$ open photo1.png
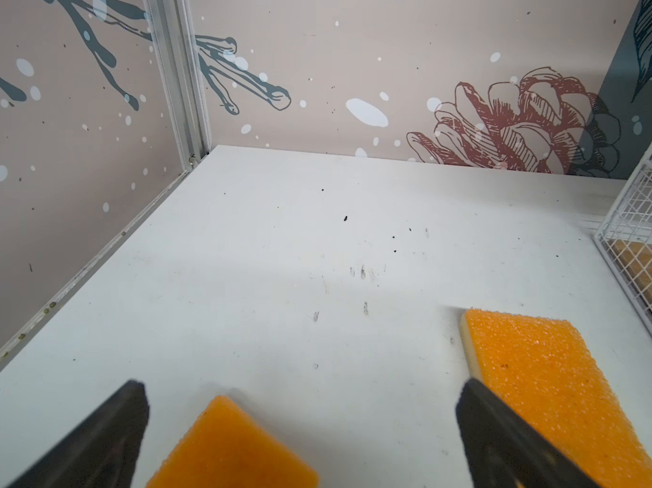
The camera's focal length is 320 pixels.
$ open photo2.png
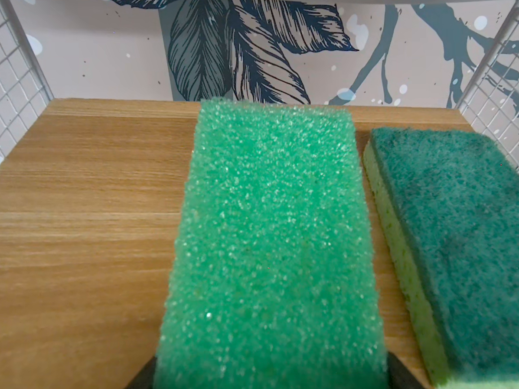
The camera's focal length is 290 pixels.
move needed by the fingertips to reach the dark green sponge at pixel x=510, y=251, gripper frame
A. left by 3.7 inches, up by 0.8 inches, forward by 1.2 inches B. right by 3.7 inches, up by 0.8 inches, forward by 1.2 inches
B
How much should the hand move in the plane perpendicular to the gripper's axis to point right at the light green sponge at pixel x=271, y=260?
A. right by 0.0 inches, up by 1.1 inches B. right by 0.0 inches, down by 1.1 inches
A
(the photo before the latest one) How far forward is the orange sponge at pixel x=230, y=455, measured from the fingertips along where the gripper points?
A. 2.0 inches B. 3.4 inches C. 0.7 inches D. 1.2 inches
D
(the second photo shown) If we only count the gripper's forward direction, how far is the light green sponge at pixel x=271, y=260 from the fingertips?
0.6 inches
